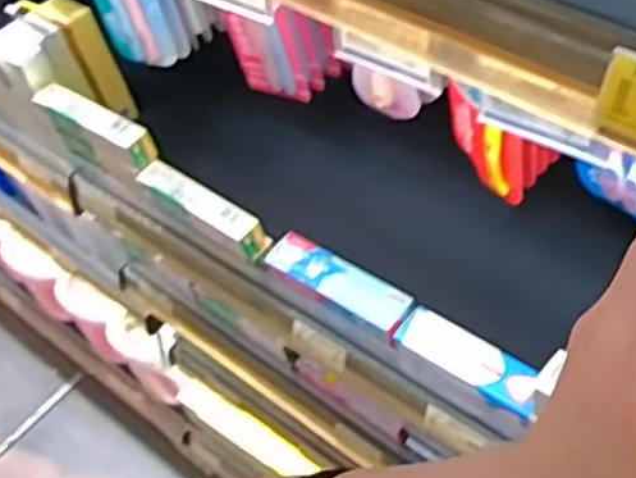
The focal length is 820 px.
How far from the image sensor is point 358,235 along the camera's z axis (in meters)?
1.015

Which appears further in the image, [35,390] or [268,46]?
[35,390]

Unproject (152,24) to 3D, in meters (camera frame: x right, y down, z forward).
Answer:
(-0.171, -0.223, 0.881)

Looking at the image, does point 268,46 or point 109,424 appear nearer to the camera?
point 268,46

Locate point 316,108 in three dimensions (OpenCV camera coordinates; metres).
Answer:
(-0.001, -0.149, 0.945)

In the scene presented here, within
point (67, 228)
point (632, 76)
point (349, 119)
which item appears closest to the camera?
point (632, 76)

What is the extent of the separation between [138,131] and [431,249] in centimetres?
37.1

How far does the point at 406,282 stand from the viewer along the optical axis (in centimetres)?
101.9

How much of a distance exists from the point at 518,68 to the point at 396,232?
59.0cm

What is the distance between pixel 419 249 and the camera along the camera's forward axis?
1.005 m

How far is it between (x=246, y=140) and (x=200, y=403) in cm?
56.1

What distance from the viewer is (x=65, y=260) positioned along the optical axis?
1420 millimetres

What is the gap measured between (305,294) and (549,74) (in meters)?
0.416

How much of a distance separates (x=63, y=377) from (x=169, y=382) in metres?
0.720

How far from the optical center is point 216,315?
1.037 meters

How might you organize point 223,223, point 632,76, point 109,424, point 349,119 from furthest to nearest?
point 109,424
point 349,119
point 223,223
point 632,76

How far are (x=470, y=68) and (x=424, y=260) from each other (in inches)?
22.74

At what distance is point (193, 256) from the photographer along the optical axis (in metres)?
0.952

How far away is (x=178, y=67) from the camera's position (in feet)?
3.036

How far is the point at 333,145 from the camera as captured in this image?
0.968 meters

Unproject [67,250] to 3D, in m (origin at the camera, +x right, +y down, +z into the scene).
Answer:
(-0.407, 0.019, 1.385)

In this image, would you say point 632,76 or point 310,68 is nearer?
point 632,76

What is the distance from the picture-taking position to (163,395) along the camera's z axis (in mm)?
1467
